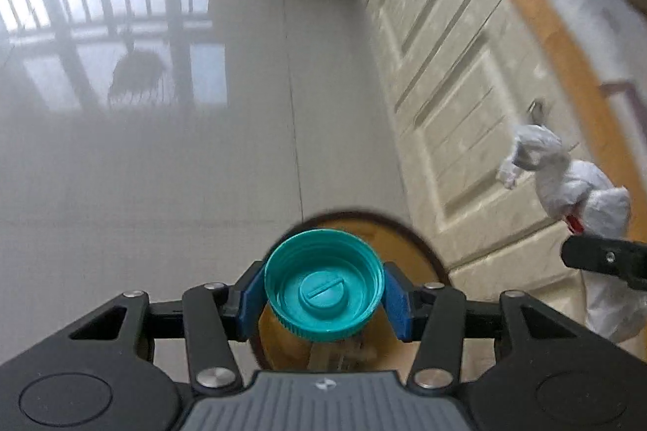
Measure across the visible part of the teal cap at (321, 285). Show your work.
True span ~ 4.4 cm
Edge pixels: (287, 330), (358, 238)
Span in the image = sqrt((358 - 287)**2 + (330 - 238)**2) = 116 px
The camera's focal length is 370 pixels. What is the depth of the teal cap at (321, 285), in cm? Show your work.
Distance from the camera = focal length * true span / span in the image = 370 * 4.4 / 116 = 14.0 cm
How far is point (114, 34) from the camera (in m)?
0.779
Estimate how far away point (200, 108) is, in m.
0.742
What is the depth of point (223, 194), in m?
0.674
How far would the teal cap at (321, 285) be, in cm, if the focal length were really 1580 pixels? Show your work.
Distance from the camera = focal length * true span / span in the image = 1580 * 4.4 / 116 = 59.9 cm
